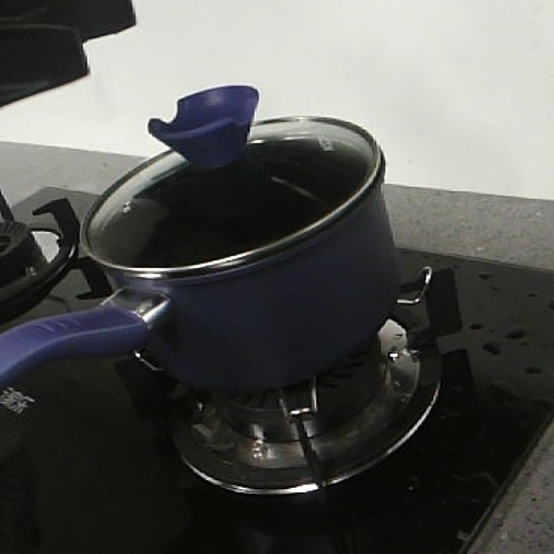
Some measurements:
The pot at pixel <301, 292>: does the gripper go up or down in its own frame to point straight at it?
down

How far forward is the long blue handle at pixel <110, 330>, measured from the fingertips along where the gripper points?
20.5 centimetres

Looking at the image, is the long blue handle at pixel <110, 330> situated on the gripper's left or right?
left

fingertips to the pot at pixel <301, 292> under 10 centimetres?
nope

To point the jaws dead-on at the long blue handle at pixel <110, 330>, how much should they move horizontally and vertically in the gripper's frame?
9.2 centimetres to the left and 6.4 centimetres down

